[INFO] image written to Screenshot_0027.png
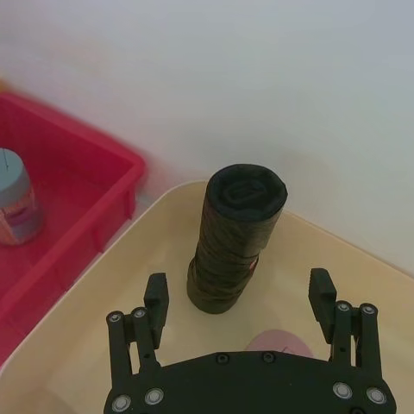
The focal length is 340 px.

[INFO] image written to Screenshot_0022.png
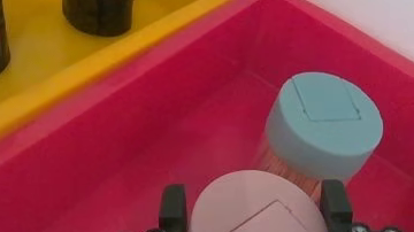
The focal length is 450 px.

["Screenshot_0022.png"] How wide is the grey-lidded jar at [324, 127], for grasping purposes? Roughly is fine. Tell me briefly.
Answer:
It measures about 4 centimeters.
